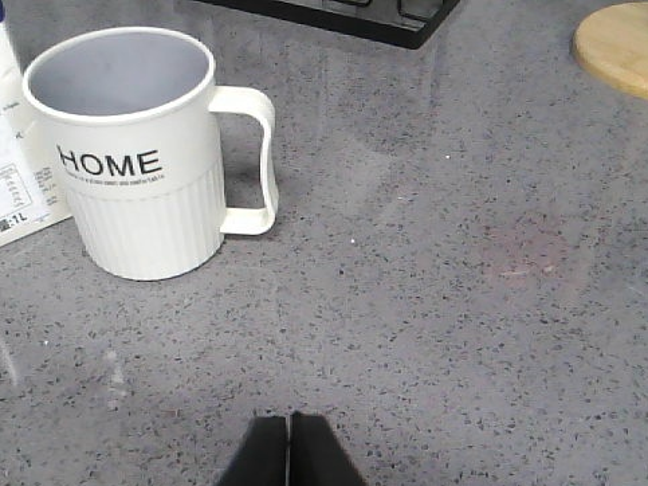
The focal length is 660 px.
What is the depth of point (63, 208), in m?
0.36
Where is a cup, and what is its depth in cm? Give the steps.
Pixel: (126, 100)
Edge pixels: (121, 29), (209, 257)
Size in the image = sqrt((209 - 121)^2 + (257 - 29)^2) = 244 px
Real size ≈ 11.8 cm
Depth = focal length * real size / size in the image = 660 * 11.8 / 244 = 31.9 cm
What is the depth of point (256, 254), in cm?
34.8
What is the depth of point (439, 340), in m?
0.31
